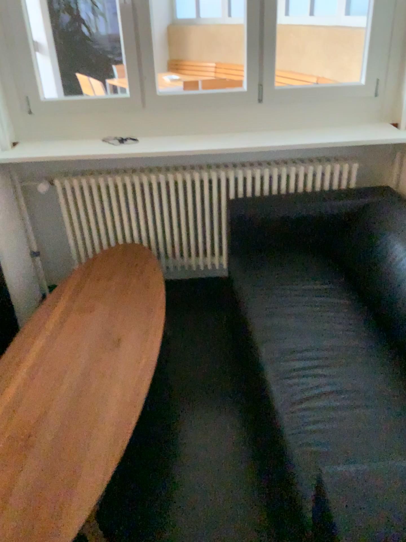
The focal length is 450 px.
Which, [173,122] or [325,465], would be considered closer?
[325,465]

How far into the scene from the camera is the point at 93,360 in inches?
65.7

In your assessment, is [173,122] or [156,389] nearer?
[156,389]

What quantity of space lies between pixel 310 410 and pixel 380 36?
205cm

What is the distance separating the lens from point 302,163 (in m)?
2.41

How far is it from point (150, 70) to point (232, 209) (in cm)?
84

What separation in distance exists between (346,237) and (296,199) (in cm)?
32

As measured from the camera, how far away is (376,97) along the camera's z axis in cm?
244

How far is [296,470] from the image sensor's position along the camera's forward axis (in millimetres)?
1261

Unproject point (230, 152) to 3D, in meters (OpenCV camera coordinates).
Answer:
(0.14, -0.56, 2.27)

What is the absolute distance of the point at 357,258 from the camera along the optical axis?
209 cm

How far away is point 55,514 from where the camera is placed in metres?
1.15

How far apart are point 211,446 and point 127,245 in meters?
1.17

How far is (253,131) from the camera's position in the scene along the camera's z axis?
2479 mm

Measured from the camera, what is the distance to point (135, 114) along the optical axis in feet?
8.10

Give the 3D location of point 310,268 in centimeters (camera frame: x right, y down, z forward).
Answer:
(52, 2, 215)

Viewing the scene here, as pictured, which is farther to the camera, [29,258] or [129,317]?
[29,258]

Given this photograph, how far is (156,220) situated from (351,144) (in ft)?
3.64

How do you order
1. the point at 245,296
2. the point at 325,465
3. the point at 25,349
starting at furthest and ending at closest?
the point at 245,296 → the point at 25,349 → the point at 325,465

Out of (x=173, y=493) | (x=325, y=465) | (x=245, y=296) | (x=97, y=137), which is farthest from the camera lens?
(x=97, y=137)

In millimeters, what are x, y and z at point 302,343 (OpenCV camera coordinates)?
(368, 285, 1663)

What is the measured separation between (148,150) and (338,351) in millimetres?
1385

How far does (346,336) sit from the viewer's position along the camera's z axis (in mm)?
1706
